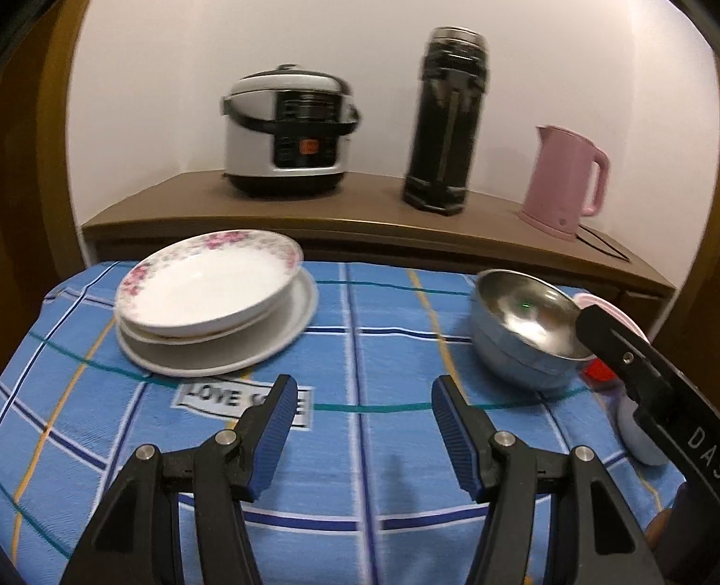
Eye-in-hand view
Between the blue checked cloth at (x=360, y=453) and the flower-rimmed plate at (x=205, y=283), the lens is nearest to the blue checked cloth.
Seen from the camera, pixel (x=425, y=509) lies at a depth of 12.3 centimetres.
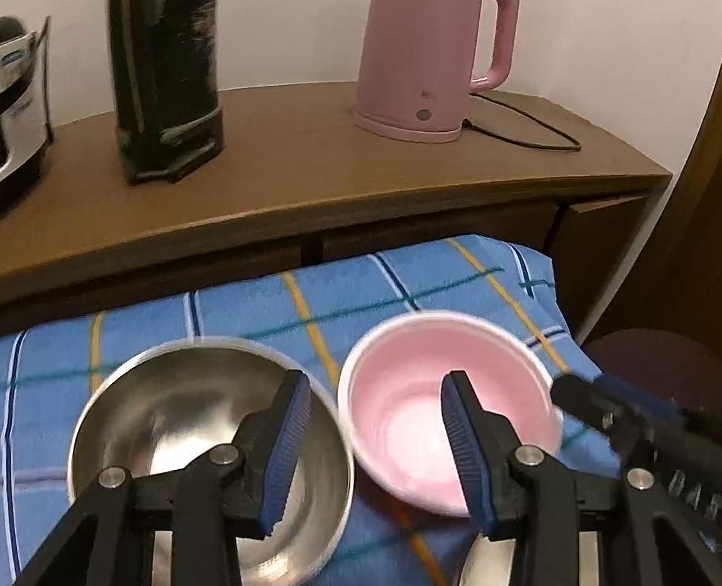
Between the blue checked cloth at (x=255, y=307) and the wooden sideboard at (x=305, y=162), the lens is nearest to the blue checked cloth.
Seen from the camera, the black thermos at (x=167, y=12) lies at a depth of 22.1 centimetres.
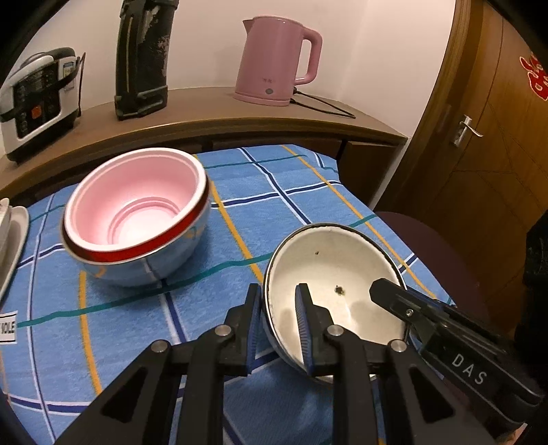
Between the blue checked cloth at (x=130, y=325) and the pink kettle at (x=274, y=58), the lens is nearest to the blue checked cloth.
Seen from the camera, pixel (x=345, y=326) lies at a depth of 14.8 centimetres.
